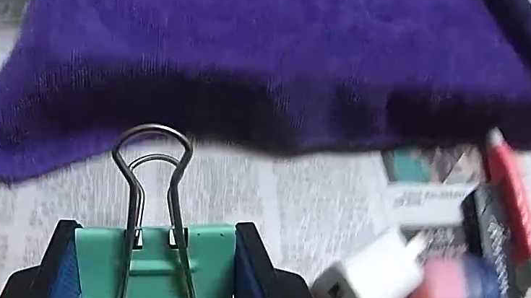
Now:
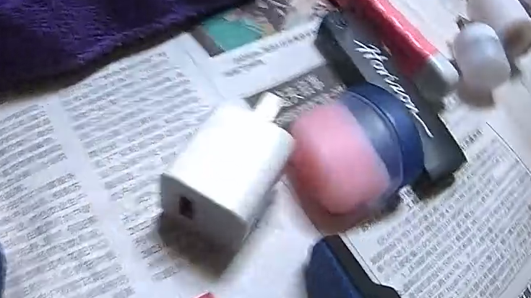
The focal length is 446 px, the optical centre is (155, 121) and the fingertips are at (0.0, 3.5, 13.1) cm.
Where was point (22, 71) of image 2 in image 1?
[252, 131]
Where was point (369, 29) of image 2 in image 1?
[503, 212]
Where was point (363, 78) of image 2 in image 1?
[482, 250]
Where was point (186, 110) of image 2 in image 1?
[357, 215]
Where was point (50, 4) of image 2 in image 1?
[297, 94]
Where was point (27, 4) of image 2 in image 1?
[282, 88]
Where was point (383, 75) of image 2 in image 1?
[497, 254]
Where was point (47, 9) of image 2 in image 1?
[293, 97]
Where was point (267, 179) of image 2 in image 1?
out of view
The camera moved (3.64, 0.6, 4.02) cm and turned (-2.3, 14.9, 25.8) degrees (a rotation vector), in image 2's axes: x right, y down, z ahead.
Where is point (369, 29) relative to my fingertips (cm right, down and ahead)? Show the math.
Same point in image 1: (503, 212)
Lens distortion: too large to triangulate
Depth ~ 15.8 cm
Right of the camera ~ 8.4 cm
Down from the camera ~ -3.6 cm
Offset = (right, down, depth) - fingertips = (8.4, -3.6, 15.8) - (0.0, 3.5, 13.1) = (8.4, -7.1, 2.7) cm
Between the fingers? no
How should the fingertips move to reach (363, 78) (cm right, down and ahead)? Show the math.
Same point in image 1: (482, 250)
Lens distortion: too large to triangulate
Depth ~ 14.8 cm
Right of the camera ~ 7.5 cm
Down from the camera ~ -1.6 cm
Offset = (right, down, depth) - fingertips = (7.5, -1.6, 14.8) - (0.0, 3.5, 13.1) = (7.5, -5.1, 1.7) cm
Between the fingers? no
